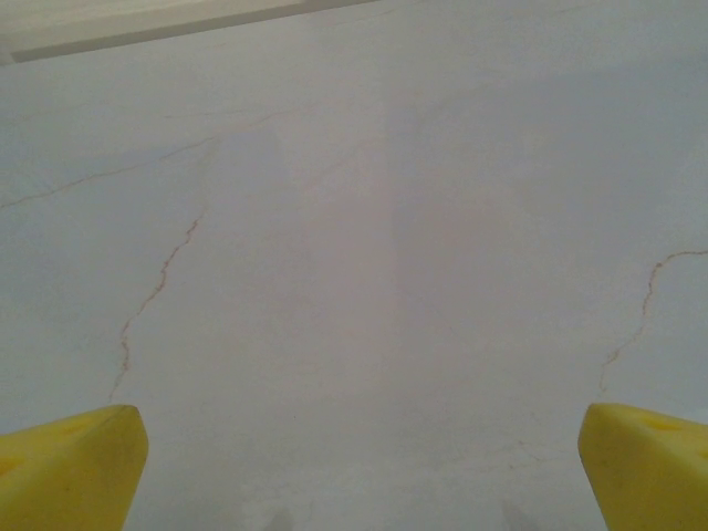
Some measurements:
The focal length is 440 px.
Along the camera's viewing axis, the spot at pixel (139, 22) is 37.4 cm out.
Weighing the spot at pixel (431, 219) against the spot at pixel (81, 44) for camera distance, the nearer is the spot at pixel (431, 219).
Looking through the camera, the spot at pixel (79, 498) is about 7.4 cm away.
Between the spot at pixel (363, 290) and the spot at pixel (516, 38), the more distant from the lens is the spot at pixel (516, 38).
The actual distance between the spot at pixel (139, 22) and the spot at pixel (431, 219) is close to 33.9 cm.
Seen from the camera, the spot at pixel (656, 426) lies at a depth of 7.8 cm.
